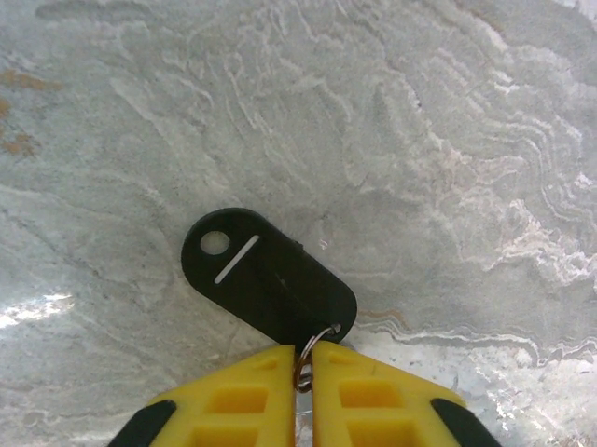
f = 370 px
Is it point (179, 260) or point (457, 279) that's farther from the camera? Answer: Point (457, 279)
what depth is point (581, 211) at
Report lengths in mm. Answer: 110 mm
Now find how far point (65, 298) is from point (358, 332). Report lengths in mm. Answer: 71 mm
Farther one, point (65, 298) or point (358, 332)? Answer: Point (358, 332)
Could you check if point (417, 356) is closer to the camera than 45 mm? Answer: No
Point (13, 174) — depth (mm)? Answer: 65 mm
Measure the straight-line distance from point (581, 211) to point (179, 260). Report lengths in mm. Answer: 117 mm
